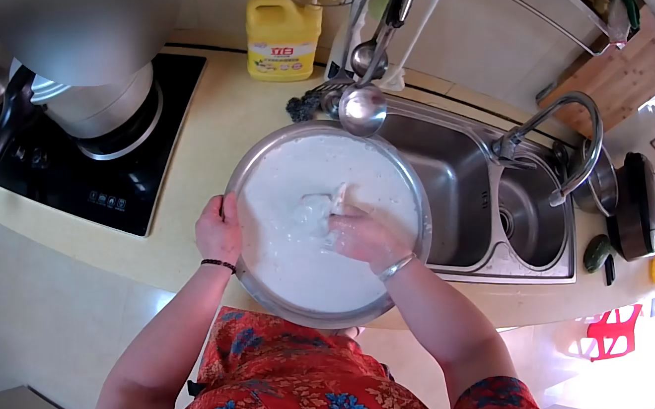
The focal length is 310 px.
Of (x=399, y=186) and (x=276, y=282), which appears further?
(x=399, y=186)

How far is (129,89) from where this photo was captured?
0.410 meters

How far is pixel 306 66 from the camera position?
2.029 feet

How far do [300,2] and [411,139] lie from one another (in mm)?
501

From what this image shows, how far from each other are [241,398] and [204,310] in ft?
0.476

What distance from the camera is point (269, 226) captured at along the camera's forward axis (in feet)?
1.580

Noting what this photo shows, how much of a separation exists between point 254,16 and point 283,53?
9.9cm

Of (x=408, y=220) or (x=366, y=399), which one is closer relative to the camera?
(x=366, y=399)

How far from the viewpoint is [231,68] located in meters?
0.637

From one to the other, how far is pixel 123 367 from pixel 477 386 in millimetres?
377

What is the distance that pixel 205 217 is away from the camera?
0.418 m

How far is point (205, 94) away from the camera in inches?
24.31

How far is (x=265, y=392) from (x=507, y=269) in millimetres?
652

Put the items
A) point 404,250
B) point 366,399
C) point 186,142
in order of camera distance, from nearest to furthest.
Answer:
point 366,399 → point 404,250 → point 186,142

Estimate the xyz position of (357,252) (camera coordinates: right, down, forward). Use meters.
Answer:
(0.044, 0.070, 0.444)

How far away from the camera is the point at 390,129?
32.03 inches

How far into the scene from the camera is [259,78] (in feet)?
2.055

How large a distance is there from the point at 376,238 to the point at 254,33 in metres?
0.427

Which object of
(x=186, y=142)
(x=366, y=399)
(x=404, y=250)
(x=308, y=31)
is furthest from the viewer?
(x=186, y=142)

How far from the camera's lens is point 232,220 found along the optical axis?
16.69 inches

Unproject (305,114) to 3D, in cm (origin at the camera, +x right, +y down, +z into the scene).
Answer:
(-4.3, -18.6, 61.5)

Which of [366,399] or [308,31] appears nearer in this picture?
[366,399]

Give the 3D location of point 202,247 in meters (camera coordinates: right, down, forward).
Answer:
(-0.178, 0.065, 0.412)
